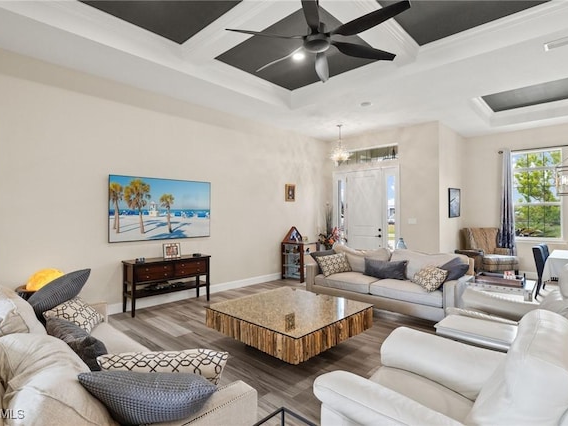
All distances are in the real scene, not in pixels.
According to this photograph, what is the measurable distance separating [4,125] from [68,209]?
1121 mm

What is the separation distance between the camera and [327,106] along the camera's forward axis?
5440 mm

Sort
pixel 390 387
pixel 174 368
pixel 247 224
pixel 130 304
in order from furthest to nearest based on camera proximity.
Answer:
pixel 247 224, pixel 130 304, pixel 390 387, pixel 174 368

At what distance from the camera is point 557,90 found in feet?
18.2

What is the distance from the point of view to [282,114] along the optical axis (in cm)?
582

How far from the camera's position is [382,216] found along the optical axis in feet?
23.3

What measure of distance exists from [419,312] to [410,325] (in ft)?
0.72

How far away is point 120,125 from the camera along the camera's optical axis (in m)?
4.48

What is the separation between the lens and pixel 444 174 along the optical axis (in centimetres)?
655

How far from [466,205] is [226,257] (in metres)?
5.68

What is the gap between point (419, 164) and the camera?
6.55 metres

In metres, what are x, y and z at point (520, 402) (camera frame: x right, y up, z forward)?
(0.76, -0.61, 1.07)

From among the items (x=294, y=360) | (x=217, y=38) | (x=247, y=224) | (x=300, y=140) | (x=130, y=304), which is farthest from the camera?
(x=300, y=140)

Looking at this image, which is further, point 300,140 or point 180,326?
point 300,140

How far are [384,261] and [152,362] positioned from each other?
3.75 m

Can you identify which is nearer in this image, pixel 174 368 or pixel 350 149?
pixel 174 368

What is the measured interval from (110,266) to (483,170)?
7713mm

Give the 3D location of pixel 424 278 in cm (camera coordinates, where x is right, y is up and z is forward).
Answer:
(168, -79, 397)

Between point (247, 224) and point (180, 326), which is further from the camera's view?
point (247, 224)

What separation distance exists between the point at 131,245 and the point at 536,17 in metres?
5.44

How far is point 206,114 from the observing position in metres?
5.47

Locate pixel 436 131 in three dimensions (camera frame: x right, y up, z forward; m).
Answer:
(2.90, 1.55, 6.31)

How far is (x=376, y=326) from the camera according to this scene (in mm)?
3978
